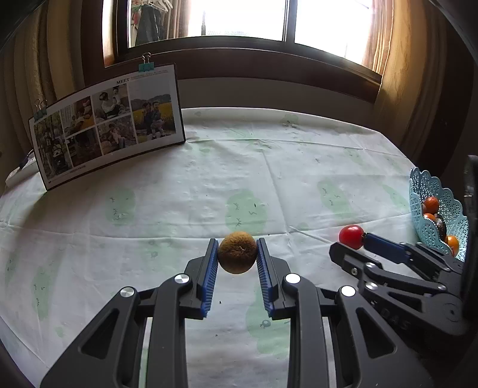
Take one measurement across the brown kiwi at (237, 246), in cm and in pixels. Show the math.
Real size ≈ 2.8 cm
Opposite edges: (237, 231), (237, 274)
Size in the image = 274 - 231 = 43 px
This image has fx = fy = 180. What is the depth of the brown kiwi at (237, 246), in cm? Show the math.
Distance = focal length * real size / size in the image = 180 * 2.8 / 43 = 11.7 cm
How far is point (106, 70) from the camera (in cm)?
43.3
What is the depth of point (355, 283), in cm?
13.9
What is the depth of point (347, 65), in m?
0.586
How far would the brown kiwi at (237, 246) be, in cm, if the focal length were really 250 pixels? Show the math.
Distance = focal length * real size / size in the image = 250 * 2.8 / 43 = 16.3 cm
